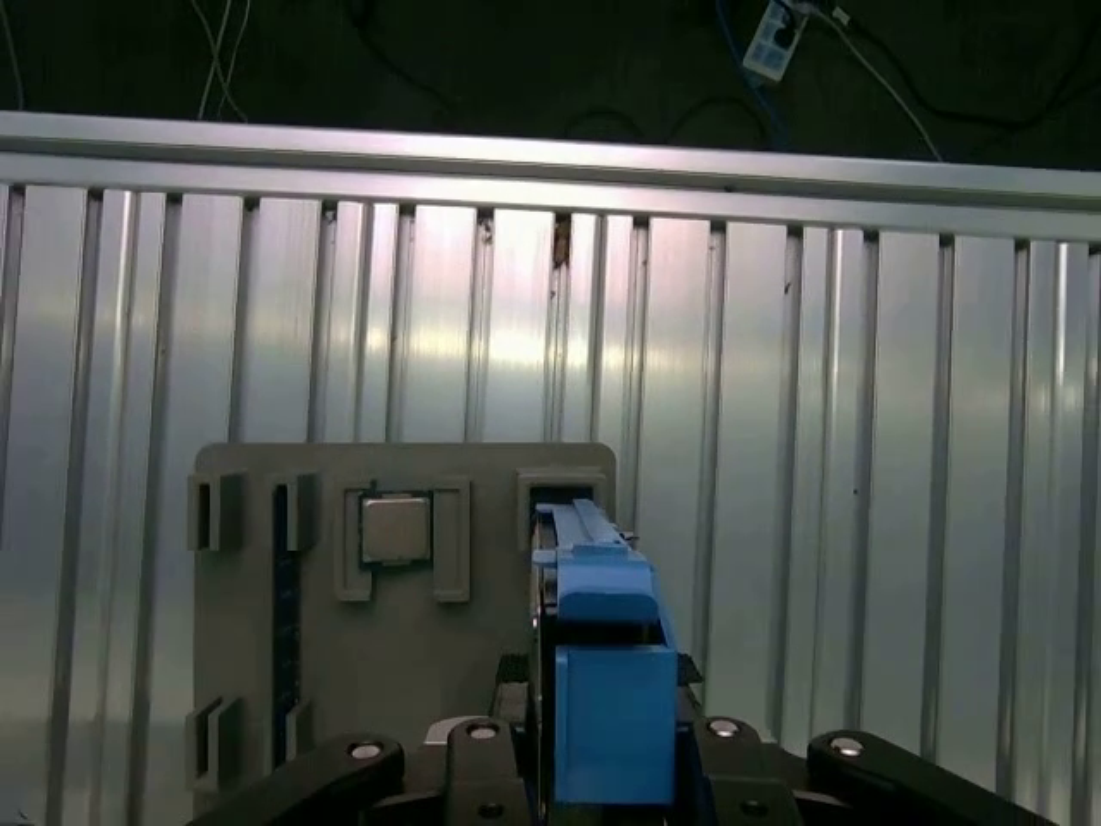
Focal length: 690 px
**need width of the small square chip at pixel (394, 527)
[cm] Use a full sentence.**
In reality, the small square chip at pixel (394, 527) is 3.2cm wide.

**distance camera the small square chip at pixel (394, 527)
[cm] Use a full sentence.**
The distance between the lens and the small square chip at pixel (394, 527) is 32.7cm.

